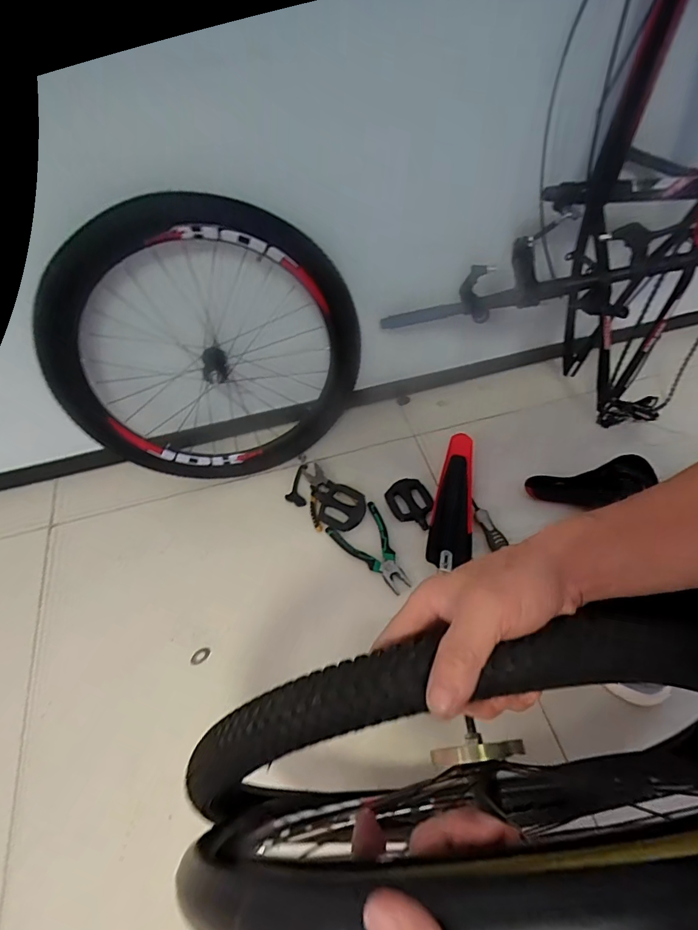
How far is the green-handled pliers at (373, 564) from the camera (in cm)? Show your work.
Opposite edges: (368, 511), (410, 584)
Physical span across the line of sight ≈ 16.2 cm
Apparent span = sqrt((410 - 368)^2 + (584 - 511)^2) = 84 px
Focal length ≈ 450 px
Depth = focal length * physical span / apparent span = 450 * 16.2 / 84 = 86.8 cm
